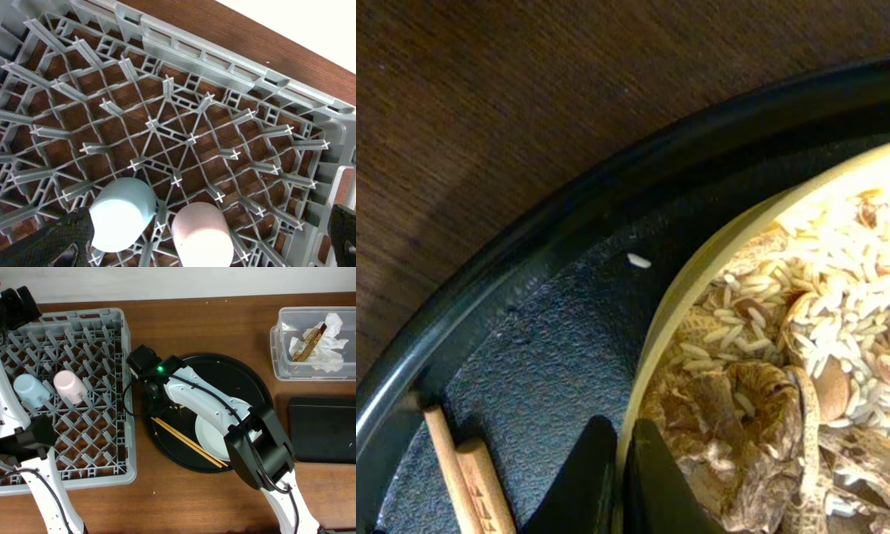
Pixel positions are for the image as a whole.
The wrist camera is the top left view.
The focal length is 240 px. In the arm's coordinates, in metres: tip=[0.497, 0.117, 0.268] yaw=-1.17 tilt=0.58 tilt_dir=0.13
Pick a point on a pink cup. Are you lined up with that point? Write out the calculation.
Pink cup: pixel (200, 233)
Spot straight below the gripper: (183, 177)
Error right in the picture ≈ 0.017 m
Error up in the picture ≈ -0.057 m
Picture right, in the arm's axes = (cos(yaw), sin(yaw)) = (cos(-1.17), sin(-1.17)) = (0.390, -0.921)
Picture up, in the arm's axes = (-sin(yaw), cos(yaw)) = (0.921, 0.390)
Move = error right × picture right + error up × picture up = 0.017 × (0.390, -0.921) + (-0.057) × (0.921, 0.390) = (-0.046, -0.038) m
New position = tip + move = (0.497, 0.117) + (-0.046, -0.038) = (0.451, 0.079) m
Length of the move = √((-0.046)² + (-0.038)²) = 0.060 m
Lined up (within 0.02 m)? 0.060 ≥ 0.02, so no
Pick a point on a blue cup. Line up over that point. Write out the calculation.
Blue cup: pixel (123, 213)
Spot straight below the gripper: (183, 177)
Error right in the picture ≈ -0.063 m
Error up in the picture ≈ -0.034 m
Picture right, in the arm's axes = (cos(yaw), sin(yaw)) = (cos(-1.17), sin(-1.17)) = (0.390, -0.921)
Picture up, in the arm's axes = (-sin(yaw), cos(yaw)) = (0.921, 0.390)
Move = error right × picture right + error up × picture up = -0.063 × (0.390, -0.921) + (-0.034) × (0.921, 0.390) = (-0.056, 0.045) m
New position = tip + move = (0.497, 0.117) + (-0.056, 0.045) = (0.441, 0.162) m
Length of the move = √((-0.056)² + 0.045²) = 0.072 m
Lined up before the move (within 0.02 m)? 0.072 ≥ 0.02, so no
